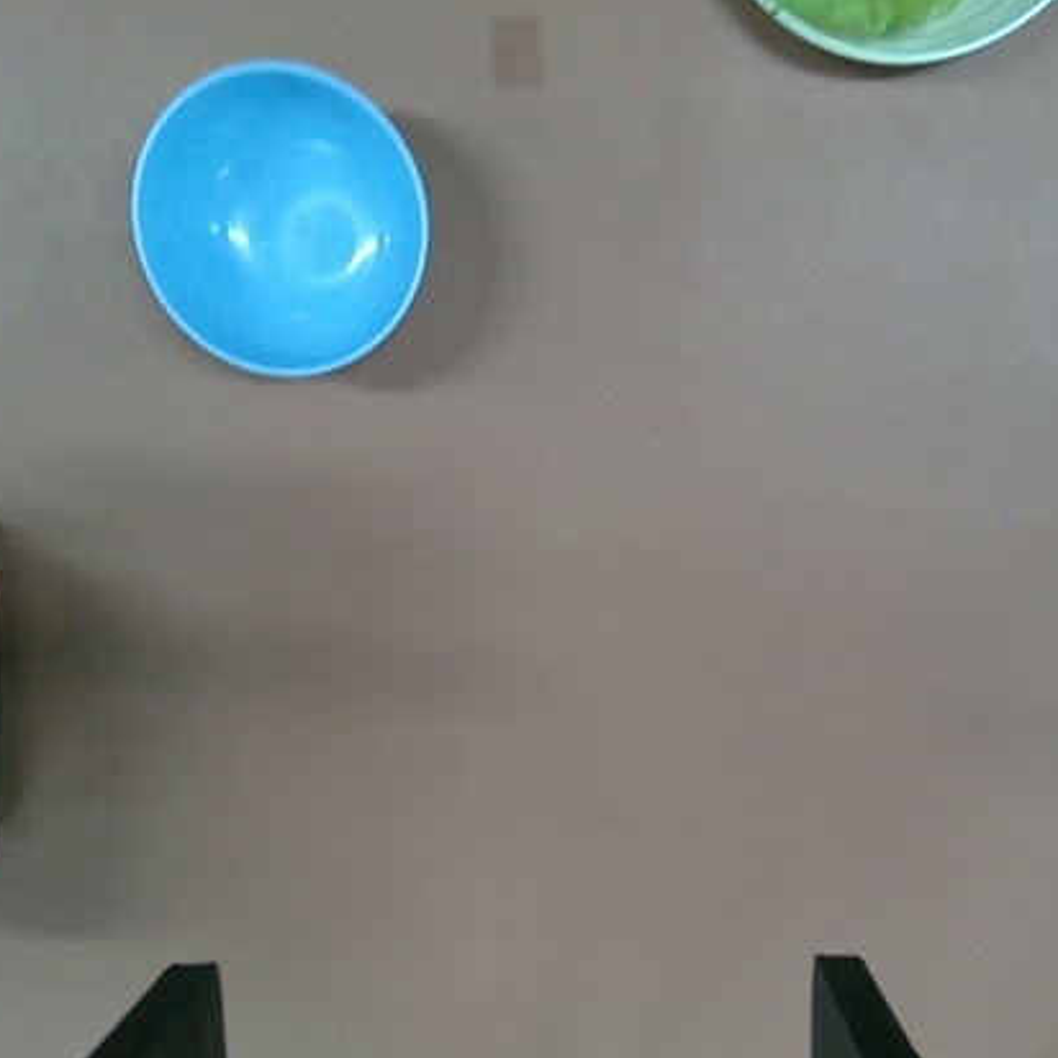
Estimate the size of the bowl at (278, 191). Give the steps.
Real span ~ 13.6 cm
Edge pixels: (279, 60), (279, 376)
Span in the image = 376 - 60 = 316 px
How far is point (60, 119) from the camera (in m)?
0.487
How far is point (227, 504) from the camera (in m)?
0.537
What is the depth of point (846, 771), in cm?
57.7
